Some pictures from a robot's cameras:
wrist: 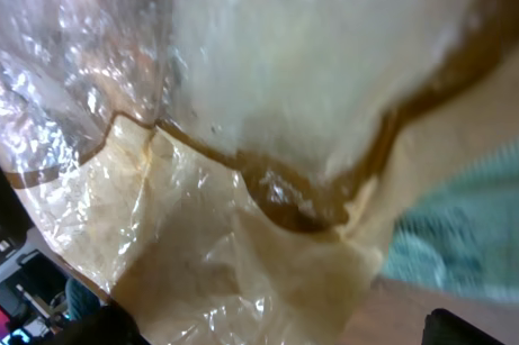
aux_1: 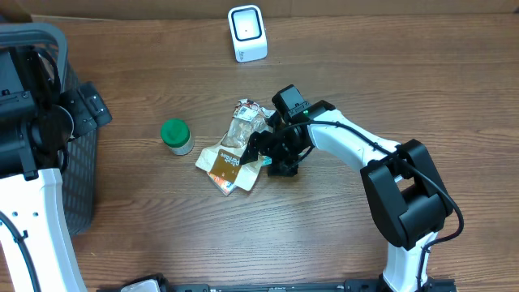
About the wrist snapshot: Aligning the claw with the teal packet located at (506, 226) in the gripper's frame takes 5 cm to the right and 3 cm up.
